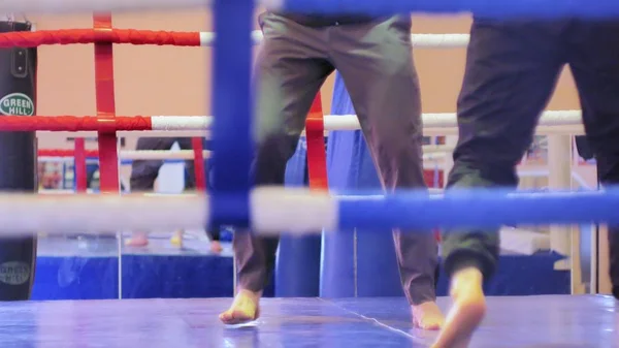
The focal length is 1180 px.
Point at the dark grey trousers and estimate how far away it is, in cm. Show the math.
Position in the image: (375, 111)
Opposite edges: (327, 26), (377, 280)
Apparent span = √((377 - 327)² + (280 - 26)²) = 259 px
Real span ≈ 92.0 cm
Distance from the camera = focal length · real span / apparent span = 1180 · 92.0 / 259 = 419.2 cm
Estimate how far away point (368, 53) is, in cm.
415.1
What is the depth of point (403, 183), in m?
4.201
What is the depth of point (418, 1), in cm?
296.0
